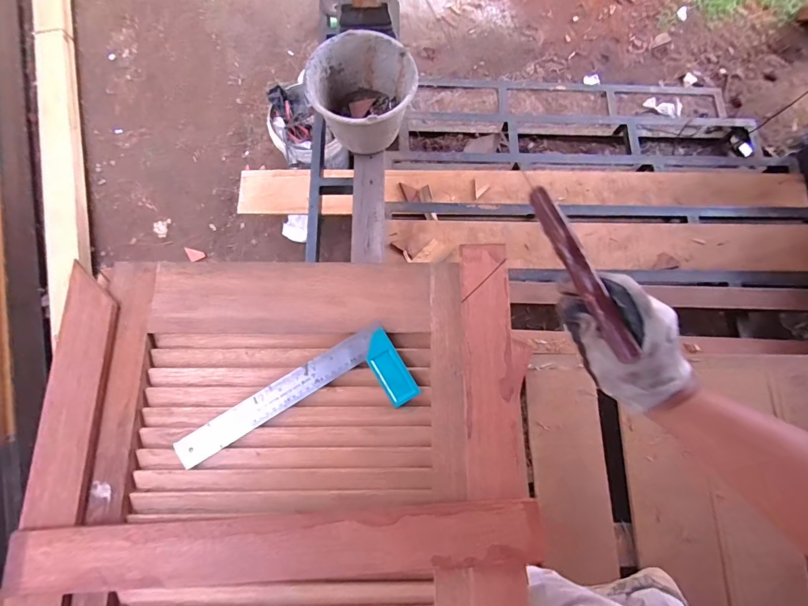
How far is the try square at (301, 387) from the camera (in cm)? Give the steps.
Edges: (187, 470), (393, 346)
Physical size ~ 31.3 cm
Size in the image = sqrt((393 - 187)**2 + (470 - 346)**2) = 240 px
Focal length ~ 390 px
Depth = focal length * physical size / size in the image = 390 * 31.3 / 240 = 50.9 cm
